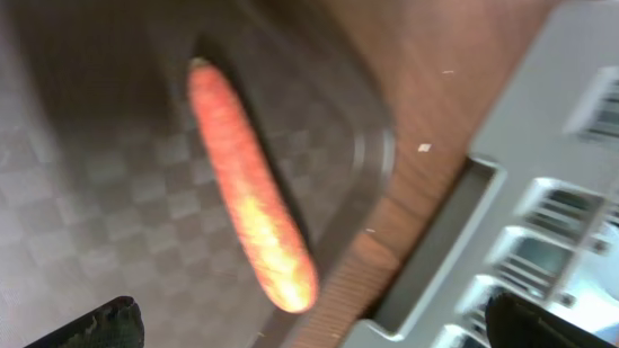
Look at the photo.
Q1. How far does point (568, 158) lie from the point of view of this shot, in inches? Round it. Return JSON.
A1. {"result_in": 10}

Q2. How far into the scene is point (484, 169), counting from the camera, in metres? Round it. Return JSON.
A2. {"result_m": 0.28}

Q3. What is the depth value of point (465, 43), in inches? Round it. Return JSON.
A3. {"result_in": 10}

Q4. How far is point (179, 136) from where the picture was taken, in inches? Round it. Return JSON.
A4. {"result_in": 6}

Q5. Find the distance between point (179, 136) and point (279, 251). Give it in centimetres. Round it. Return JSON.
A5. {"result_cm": 7}

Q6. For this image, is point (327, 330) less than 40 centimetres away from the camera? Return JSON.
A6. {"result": true}

